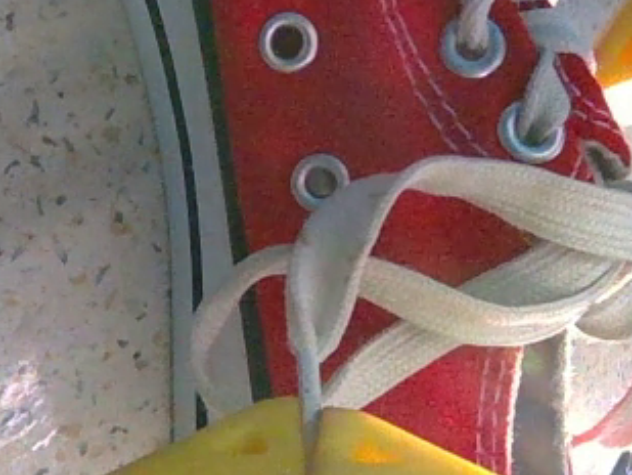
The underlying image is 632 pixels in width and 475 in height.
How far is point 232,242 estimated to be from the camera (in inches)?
4.85

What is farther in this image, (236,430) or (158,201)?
(158,201)

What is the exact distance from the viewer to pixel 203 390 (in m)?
0.12

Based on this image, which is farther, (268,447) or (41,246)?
(41,246)

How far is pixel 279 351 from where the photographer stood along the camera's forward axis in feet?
0.40

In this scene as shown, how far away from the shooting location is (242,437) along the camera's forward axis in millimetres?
84

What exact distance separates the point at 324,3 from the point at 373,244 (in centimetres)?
3.5

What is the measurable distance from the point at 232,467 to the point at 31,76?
2.82 inches

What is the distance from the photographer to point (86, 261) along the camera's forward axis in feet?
0.43

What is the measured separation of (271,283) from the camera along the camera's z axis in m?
0.12

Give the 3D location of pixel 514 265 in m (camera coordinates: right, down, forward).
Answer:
(0.027, 0.004, 0.112)

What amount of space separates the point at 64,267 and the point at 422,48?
0.215 feet

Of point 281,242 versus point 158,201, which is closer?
point 281,242

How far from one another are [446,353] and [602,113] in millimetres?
44

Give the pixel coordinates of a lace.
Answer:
(504,226)

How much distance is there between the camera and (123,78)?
133 mm

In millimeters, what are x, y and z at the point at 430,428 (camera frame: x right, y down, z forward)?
(16, 27, 118)

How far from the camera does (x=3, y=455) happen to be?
12.3 centimetres
